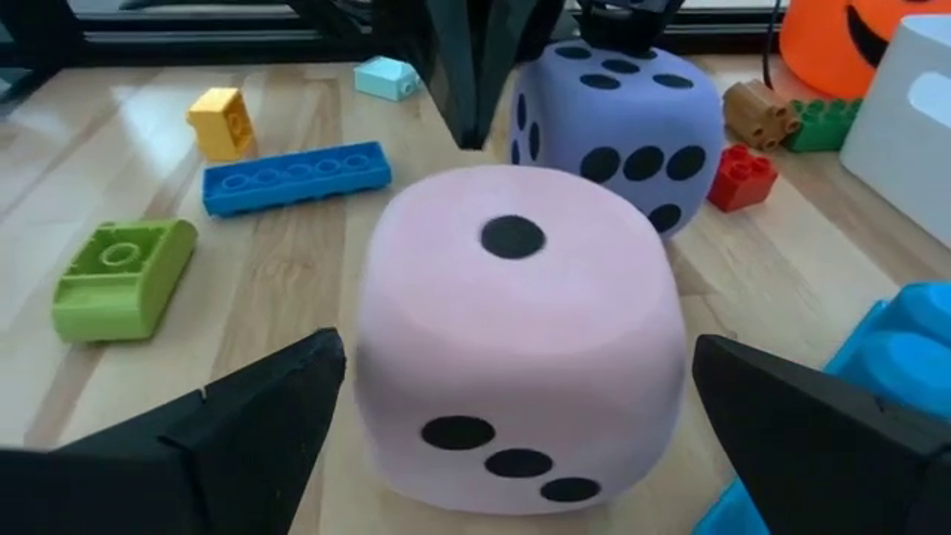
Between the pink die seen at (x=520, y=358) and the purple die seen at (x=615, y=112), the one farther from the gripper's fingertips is the purple die.
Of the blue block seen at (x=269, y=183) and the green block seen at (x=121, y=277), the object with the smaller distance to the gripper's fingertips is the green block.
